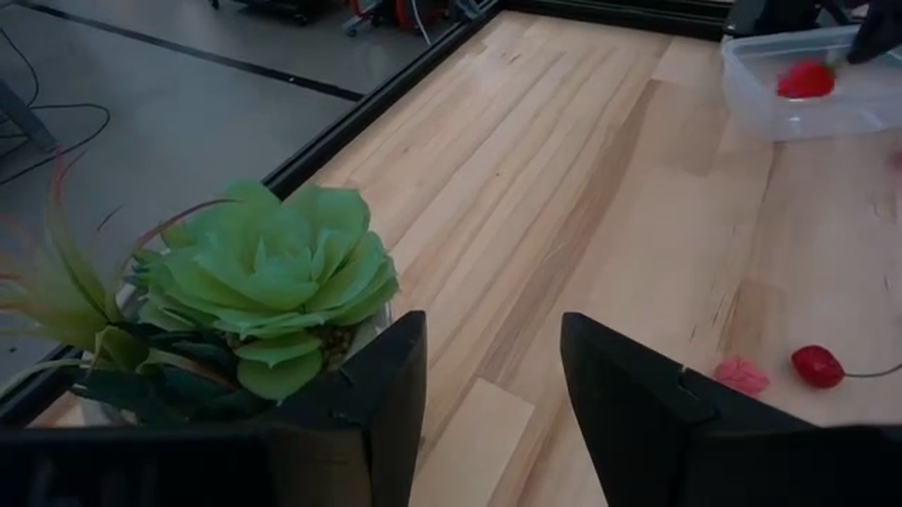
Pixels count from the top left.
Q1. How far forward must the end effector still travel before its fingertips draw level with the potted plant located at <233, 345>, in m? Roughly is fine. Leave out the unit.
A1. 0.04

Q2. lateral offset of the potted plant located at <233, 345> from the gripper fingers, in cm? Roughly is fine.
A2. 9 to the left

